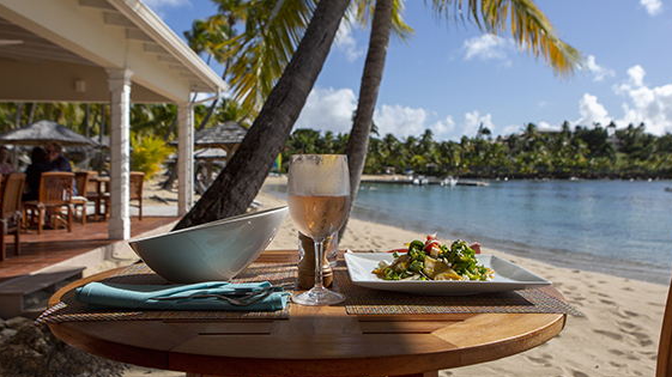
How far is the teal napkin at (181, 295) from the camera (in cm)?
77.3
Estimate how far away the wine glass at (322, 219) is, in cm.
80.6
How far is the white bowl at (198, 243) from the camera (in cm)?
86.9
